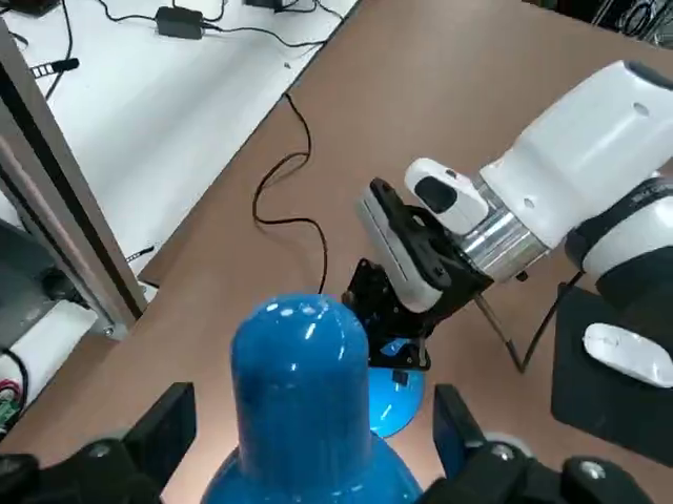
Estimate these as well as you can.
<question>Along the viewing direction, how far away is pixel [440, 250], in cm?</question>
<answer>31.5</answer>
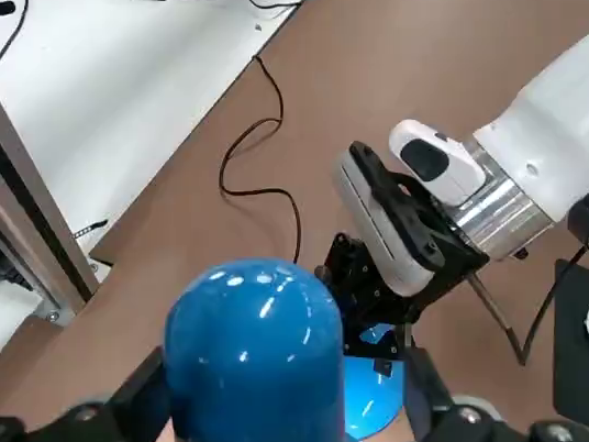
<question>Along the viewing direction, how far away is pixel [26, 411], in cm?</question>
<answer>38.8</answer>
